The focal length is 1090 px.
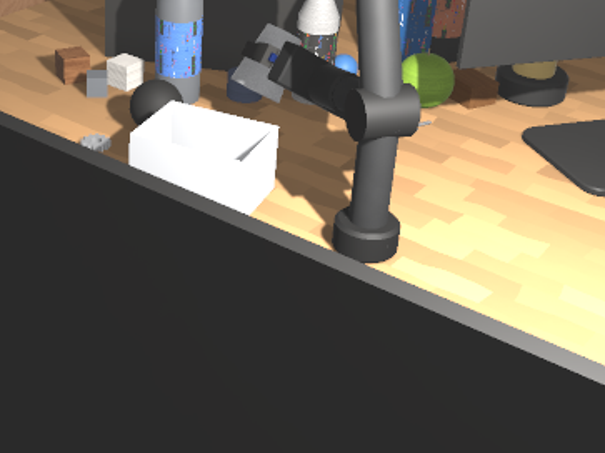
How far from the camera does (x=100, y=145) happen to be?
1275mm

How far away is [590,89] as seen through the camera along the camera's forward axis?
1.559 m

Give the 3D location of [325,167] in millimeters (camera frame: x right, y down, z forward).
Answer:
(27, -70, 1292)

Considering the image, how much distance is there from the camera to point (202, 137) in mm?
1239

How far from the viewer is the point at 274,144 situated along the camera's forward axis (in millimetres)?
1199

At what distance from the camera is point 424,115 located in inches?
56.61

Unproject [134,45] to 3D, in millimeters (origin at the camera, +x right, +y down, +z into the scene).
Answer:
(-237, -255, 1510)

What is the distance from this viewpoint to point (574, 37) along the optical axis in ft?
4.104

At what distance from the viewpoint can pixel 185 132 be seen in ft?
4.083

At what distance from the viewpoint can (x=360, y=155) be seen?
1.077 metres

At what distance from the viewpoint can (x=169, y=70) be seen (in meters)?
1.378
